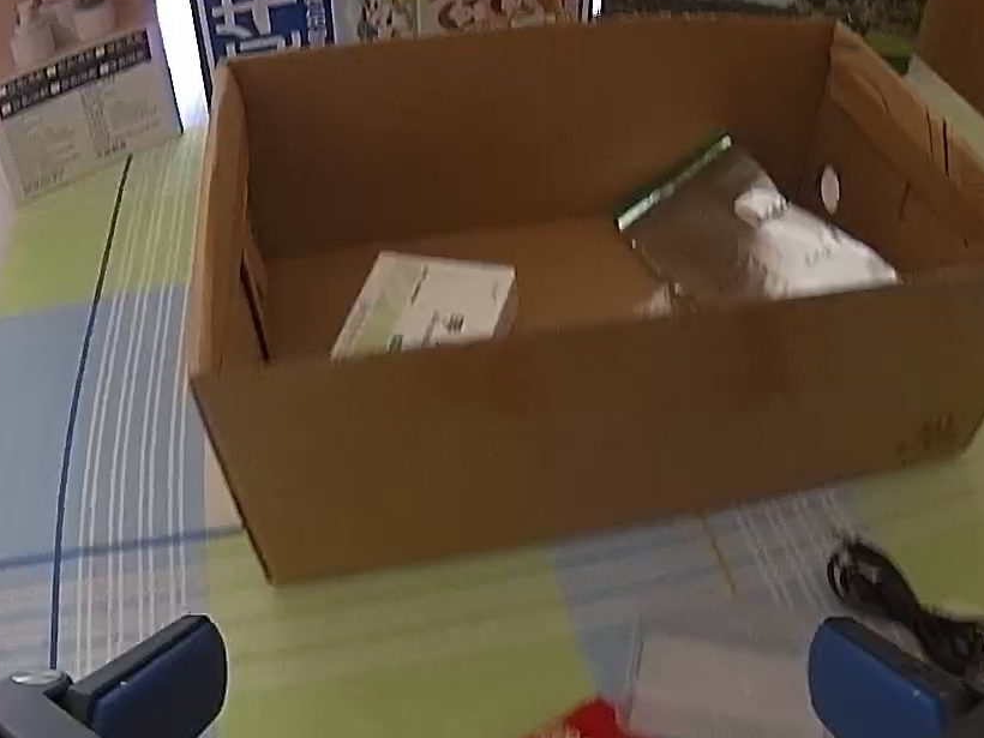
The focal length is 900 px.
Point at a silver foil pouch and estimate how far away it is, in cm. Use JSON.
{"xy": [730, 233], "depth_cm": 43.3}
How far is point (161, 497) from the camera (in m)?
0.375
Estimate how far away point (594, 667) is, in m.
0.337
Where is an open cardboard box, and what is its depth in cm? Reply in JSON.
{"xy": [634, 437], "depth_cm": 31.7}
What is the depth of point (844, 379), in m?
0.327
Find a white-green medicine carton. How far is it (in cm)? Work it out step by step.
Pixel: (430, 305)
Endpoints: (352, 305), (515, 305)
Apparent size = 515 - 352 = 163 px
Real size ≈ 7.5 cm
Depth = focal length * real size / apparent size = 900 * 7.5 / 163 = 41.4 cm
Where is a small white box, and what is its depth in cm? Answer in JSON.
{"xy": [58, 29], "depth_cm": 43.7}
